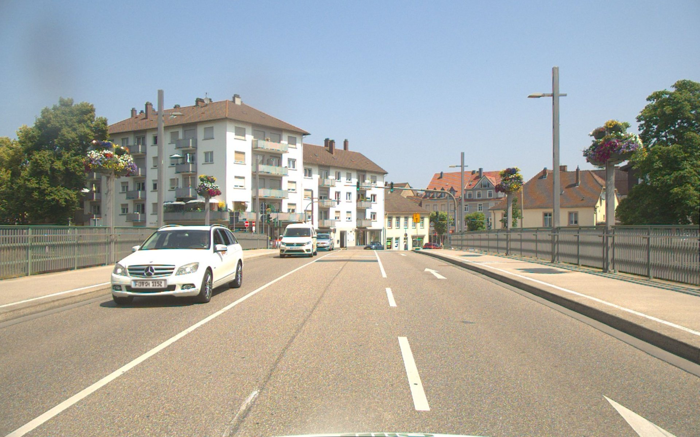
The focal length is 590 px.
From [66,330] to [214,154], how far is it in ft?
209

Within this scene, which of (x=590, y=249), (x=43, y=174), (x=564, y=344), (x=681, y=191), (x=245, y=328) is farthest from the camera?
(x=43, y=174)

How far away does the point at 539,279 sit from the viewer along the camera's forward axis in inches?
586

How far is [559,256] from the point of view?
71.3ft

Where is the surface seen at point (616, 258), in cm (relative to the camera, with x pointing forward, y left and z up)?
(1675, -741, -118)

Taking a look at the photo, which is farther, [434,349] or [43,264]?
[43,264]

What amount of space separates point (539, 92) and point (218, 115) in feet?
180

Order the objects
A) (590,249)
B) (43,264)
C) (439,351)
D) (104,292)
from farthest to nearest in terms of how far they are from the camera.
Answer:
(590,249), (43,264), (104,292), (439,351)

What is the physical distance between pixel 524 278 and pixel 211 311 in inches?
342

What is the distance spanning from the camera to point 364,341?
7.43 metres

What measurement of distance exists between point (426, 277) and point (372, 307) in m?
6.72

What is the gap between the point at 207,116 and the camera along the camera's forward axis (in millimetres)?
72415

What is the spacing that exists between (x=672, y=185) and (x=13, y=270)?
136 ft

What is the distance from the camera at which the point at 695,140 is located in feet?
139

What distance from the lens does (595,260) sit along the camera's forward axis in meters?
18.3

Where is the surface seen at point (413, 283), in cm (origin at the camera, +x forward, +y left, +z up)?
(1502, -148, -166)

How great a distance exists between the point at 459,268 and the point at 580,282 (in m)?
7.75

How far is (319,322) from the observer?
8.90 meters

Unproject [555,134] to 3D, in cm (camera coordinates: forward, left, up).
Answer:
(2203, -748, 285)

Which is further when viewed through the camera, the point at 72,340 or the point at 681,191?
the point at 681,191

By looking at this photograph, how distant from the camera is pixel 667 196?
4310 cm

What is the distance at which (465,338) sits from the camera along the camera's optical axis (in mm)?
7681

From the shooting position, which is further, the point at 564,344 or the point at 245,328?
the point at 245,328
